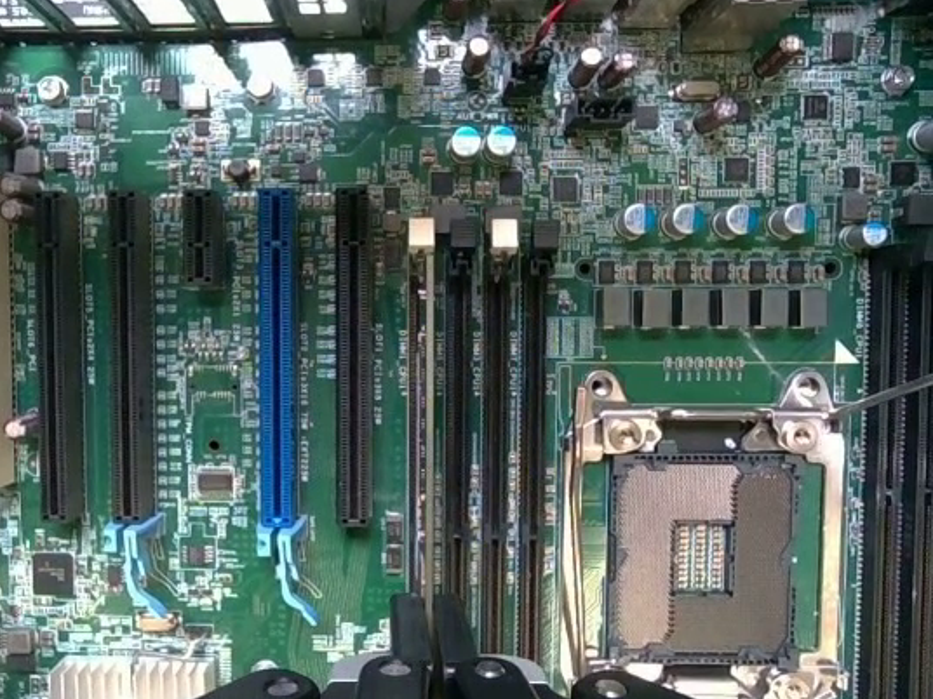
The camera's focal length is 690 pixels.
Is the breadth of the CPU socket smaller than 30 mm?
no

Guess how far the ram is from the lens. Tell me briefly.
The distance from the camera to the ram is 191 mm.

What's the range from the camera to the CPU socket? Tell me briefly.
The range from the camera to the CPU socket is 188 mm.

